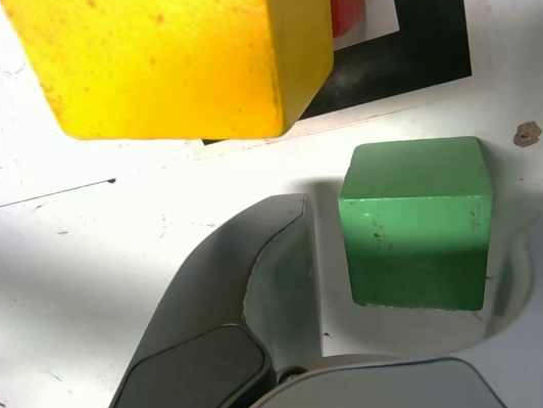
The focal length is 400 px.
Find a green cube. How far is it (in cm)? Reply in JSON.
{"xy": [416, 197], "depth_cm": 10.4}
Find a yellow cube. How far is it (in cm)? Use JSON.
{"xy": [131, 62], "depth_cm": 5.7}
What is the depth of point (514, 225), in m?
0.14
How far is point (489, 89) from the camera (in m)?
0.12
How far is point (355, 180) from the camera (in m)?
0.12
